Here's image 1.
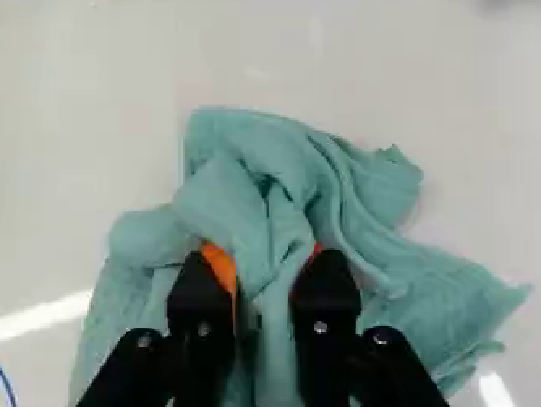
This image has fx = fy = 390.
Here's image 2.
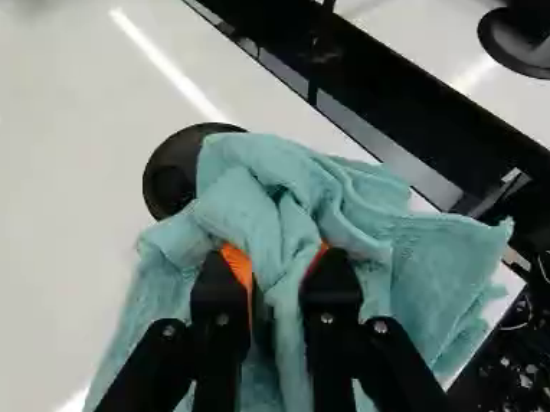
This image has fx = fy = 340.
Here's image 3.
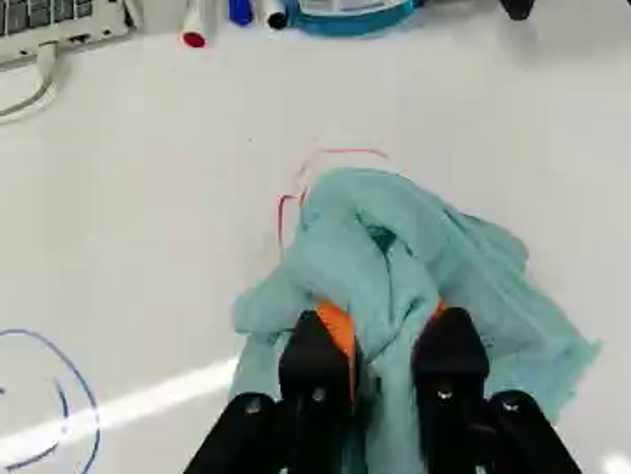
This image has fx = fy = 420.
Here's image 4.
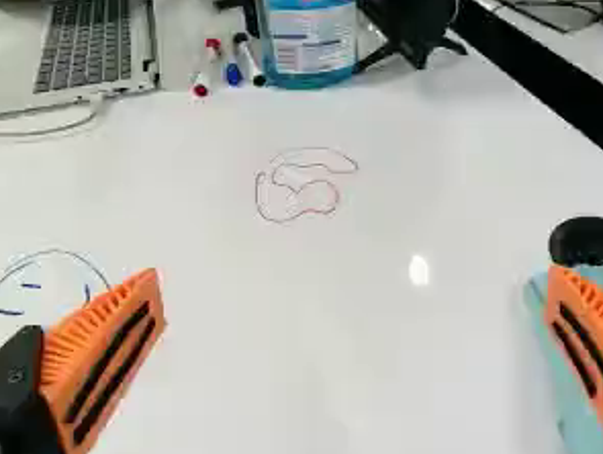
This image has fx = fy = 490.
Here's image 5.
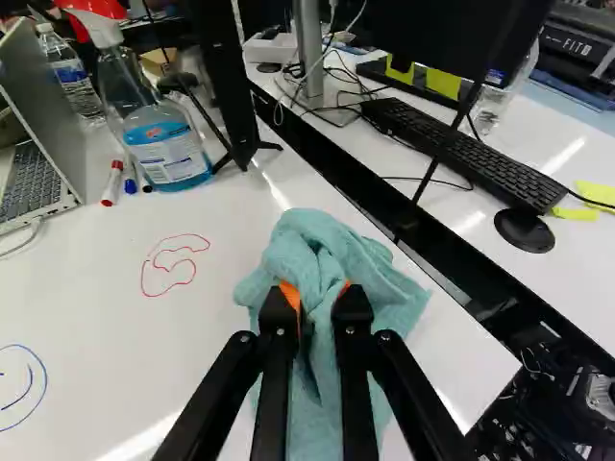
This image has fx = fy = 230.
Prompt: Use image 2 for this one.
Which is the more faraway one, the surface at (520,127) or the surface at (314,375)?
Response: surface at (520,127)

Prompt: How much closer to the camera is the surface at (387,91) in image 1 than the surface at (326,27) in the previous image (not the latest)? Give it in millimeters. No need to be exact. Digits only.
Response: 259

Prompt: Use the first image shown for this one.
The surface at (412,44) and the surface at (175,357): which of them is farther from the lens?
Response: surface at (412,44)

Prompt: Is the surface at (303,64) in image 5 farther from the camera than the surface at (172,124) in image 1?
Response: yes

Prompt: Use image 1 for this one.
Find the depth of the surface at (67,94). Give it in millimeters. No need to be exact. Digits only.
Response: 240

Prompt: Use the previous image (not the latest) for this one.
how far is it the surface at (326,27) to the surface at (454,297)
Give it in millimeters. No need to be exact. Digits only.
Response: 315

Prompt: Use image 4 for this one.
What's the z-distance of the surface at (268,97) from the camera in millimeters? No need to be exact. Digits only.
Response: 550

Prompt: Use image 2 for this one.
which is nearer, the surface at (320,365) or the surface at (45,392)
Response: surface at (320,365)

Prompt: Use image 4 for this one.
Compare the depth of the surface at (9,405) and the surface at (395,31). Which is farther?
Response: surface at (395,31)

